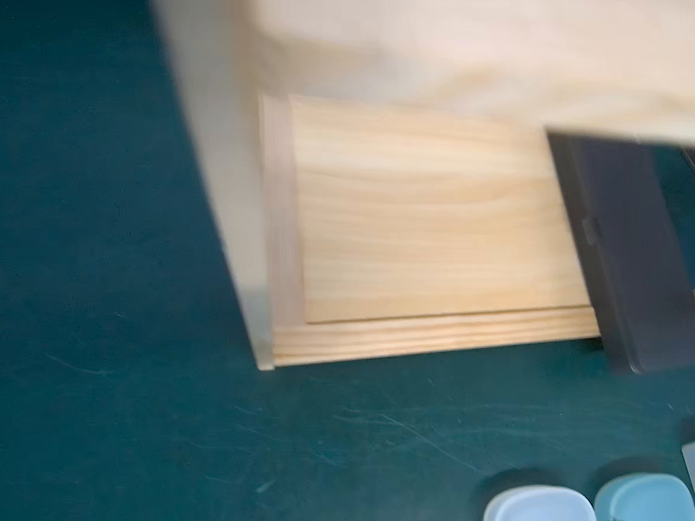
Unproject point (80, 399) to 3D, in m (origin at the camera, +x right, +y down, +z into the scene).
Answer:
(-0.134, 0.067, 0.220)

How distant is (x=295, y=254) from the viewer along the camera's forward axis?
23.6 cm

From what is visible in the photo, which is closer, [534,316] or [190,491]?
[190,491]

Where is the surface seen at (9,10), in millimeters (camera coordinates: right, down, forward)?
(-196, -137, 286)

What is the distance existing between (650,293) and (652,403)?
8.9 cm

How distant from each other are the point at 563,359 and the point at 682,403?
0.115m

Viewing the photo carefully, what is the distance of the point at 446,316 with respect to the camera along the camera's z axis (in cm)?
23.4

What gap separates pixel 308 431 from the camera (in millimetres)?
228

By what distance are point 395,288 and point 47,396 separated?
0.185m

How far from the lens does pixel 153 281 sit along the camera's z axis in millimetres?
244

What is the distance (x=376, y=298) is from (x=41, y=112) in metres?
0.217

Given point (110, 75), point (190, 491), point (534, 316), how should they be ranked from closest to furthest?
point (190, 491) → point (534, 316) → point (110, 75)

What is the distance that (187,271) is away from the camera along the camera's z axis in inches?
9.77

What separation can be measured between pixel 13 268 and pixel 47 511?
0.116 meters

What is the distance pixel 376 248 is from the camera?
0.806ft

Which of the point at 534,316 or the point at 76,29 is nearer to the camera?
the point at 534,316

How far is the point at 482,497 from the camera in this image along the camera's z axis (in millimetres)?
228

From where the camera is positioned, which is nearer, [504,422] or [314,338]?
[314,338]

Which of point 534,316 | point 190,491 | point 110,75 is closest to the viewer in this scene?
point 190,491

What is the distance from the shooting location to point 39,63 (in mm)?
277

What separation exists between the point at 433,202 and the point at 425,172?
0.021 m

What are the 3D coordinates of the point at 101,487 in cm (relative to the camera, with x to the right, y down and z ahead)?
(-12.0, 10.6, 20.7)

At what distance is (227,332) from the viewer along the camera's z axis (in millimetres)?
240
